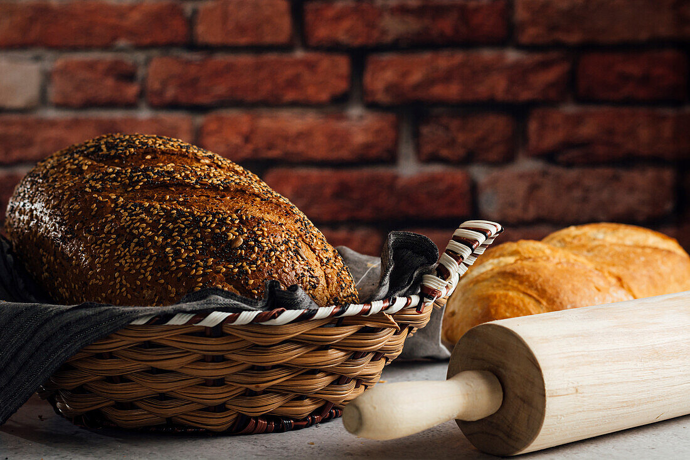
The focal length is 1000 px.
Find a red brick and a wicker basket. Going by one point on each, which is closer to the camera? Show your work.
Red brick: at (374, 192), depth: about 104.5 cm
Wicker basket: at (252, 358), depth: about 53.2 cm
Depths: 53.2 < 104.5
Closer: wicker basket
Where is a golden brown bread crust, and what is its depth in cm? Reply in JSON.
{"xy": [163, 226], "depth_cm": 59.6}
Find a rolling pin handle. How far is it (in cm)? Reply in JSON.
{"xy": [421, 405], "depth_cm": 49.5}
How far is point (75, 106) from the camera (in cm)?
104.9
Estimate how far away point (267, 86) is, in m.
1.038
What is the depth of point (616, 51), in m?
1.036
